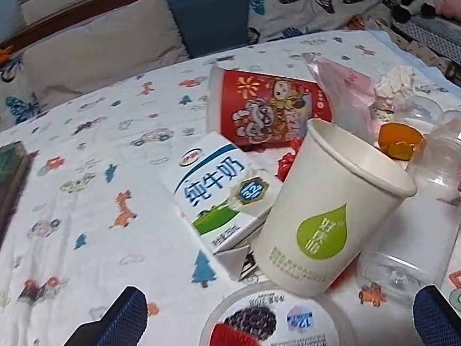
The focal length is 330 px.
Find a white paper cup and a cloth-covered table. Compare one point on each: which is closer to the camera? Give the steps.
White paper cup: pixel (332, 207), depth ≈ 14.8 cm
Cloth-covered table: pixel (64, 250), depth ≈ 26.1 cm
Depths: 14.8 < 26.1
Answer: white paper cup
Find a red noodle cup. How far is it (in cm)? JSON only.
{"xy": [273, 111], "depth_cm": 29.0}
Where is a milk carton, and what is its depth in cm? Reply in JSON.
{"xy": [220, 197], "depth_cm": 22.1}
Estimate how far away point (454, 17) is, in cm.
101.8
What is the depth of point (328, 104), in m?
0.297
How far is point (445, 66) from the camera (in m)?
1.017
